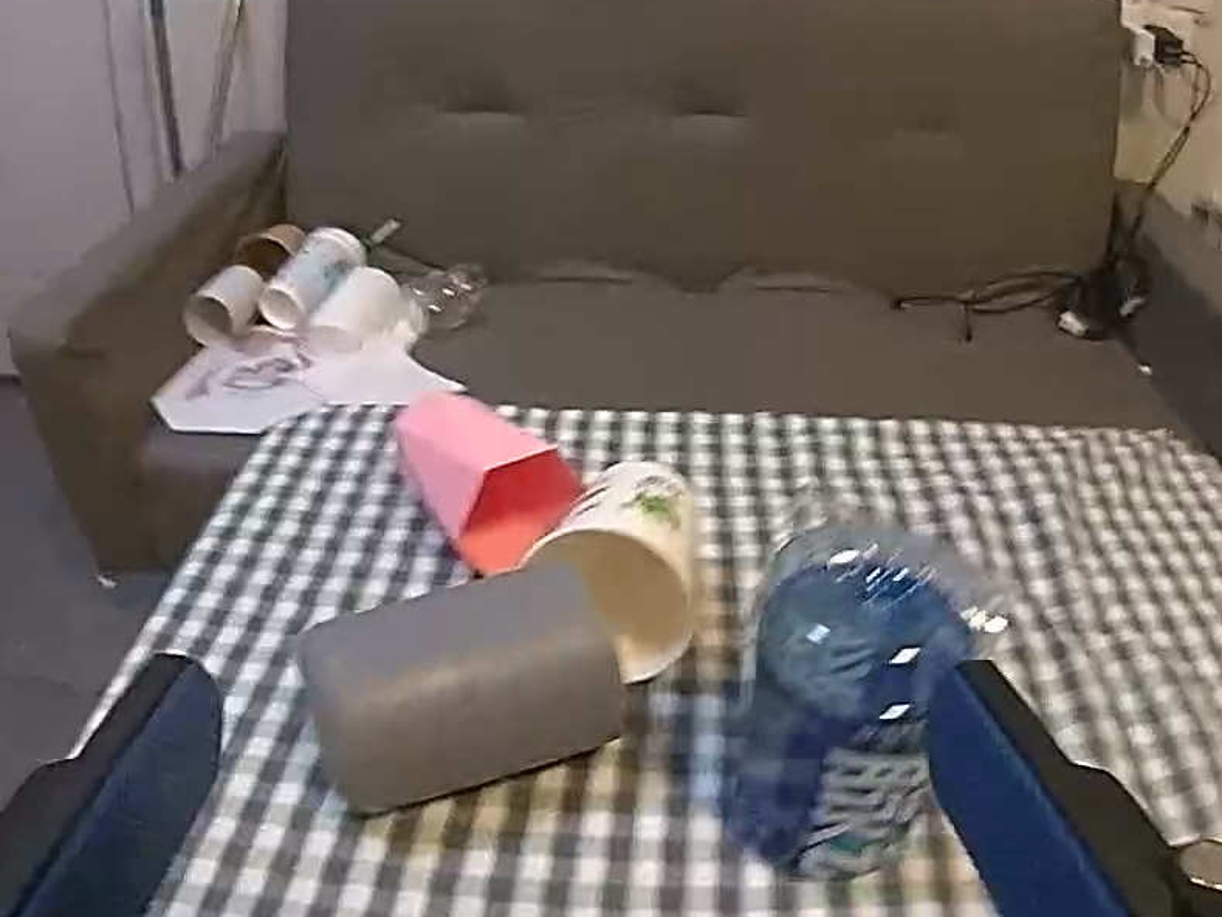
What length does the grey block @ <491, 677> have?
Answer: It's about 0.102 m long.
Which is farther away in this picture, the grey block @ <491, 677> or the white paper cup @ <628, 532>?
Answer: I'd go with the white paper cup.
